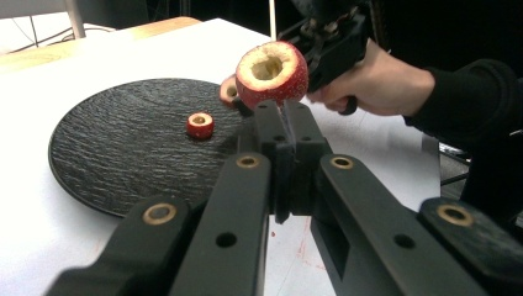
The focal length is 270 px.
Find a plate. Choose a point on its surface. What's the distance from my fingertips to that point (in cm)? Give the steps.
Where the fingertips would meet: pixel (273, 136), depth ≈ 10.8 cm
Plate: pixel (123, 148), depth ≈ 24.3 cm
Ahead = object depth − fingertip depth = 24.3 − 10.8 = 13.5 cm
Right of the fingertips ≈ -13.0 cm
Down from the fingertips ≈ 0.5 cm
Total distance = √(ahead² + right² + down²) = √(13.5² + (-13.0)² + 0.5²) = 18.7 cm
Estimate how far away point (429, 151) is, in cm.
35.2
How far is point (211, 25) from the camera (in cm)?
59.4
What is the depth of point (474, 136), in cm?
30.9
